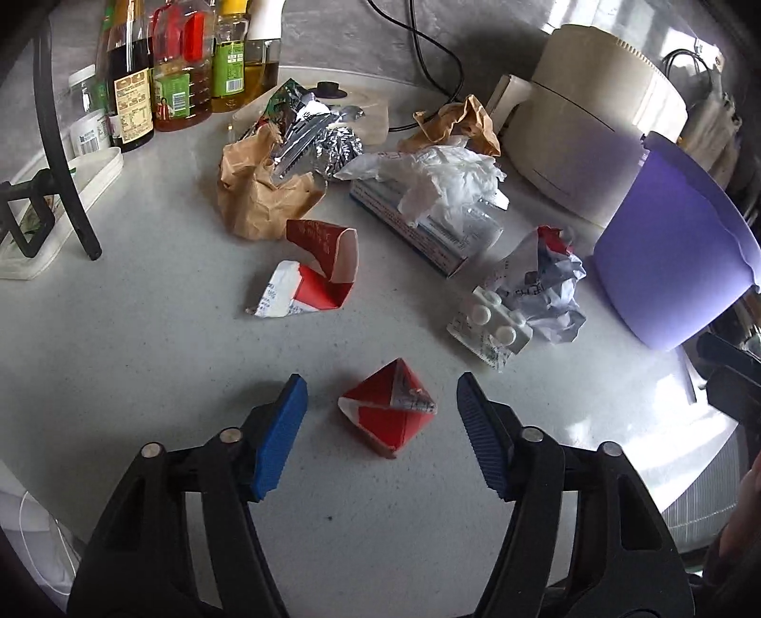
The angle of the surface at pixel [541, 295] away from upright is 41 deg.
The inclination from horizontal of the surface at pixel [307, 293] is 39 deg.
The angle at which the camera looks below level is 53 deg.
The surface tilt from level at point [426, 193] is 61 deg.
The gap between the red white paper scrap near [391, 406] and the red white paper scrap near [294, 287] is 4.4 cm.
